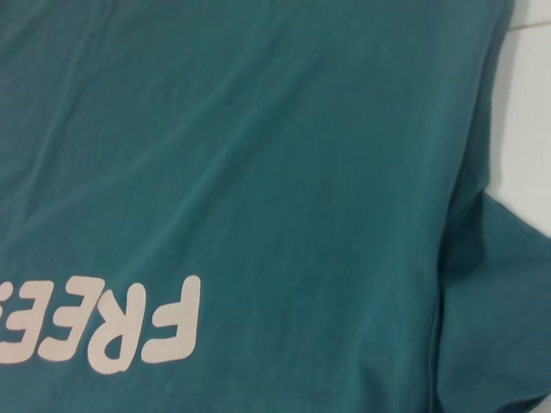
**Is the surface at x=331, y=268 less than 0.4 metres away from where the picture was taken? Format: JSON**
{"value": true}

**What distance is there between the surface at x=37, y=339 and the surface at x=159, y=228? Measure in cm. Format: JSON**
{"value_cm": 10.0}

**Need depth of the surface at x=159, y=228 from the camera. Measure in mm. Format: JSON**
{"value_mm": 326}

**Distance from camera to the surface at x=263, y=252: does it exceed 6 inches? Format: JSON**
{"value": true}

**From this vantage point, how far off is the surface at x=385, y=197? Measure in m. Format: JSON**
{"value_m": 0.272}

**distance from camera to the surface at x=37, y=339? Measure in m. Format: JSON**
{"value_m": 0.323}

